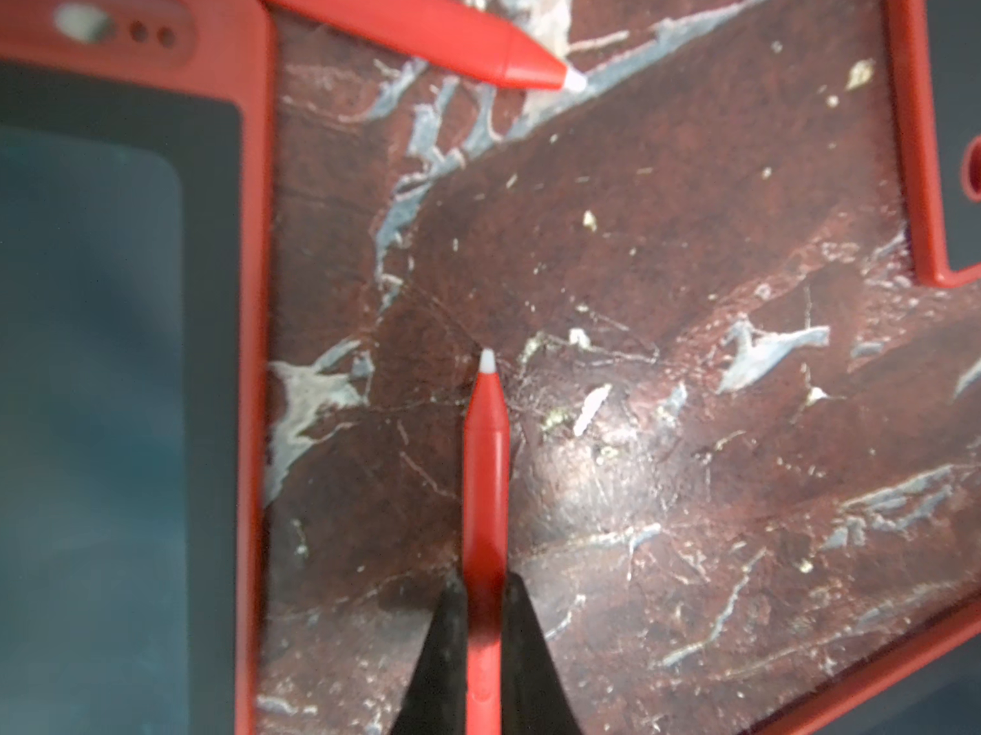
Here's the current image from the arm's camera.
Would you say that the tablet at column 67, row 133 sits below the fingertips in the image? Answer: No.
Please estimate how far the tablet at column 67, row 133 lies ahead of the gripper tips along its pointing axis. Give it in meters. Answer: 0.012m.
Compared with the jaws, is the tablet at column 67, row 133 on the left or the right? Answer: Left.
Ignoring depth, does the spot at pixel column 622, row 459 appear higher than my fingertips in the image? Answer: Yes.
